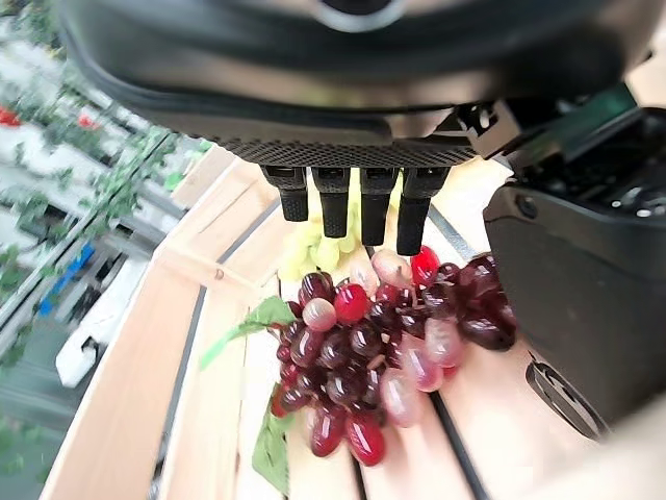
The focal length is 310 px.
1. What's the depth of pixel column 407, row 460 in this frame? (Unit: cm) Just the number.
19.9
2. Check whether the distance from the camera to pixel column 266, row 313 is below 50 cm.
yes
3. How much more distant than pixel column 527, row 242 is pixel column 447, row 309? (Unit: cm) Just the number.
13.1
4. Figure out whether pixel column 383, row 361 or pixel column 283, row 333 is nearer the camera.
pixel column 383, row 361
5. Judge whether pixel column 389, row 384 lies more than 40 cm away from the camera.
no
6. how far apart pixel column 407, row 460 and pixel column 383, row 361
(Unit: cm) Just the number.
6.1
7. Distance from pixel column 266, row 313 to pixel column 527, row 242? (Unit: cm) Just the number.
22.9
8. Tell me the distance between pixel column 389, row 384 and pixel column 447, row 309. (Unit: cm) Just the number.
6.0
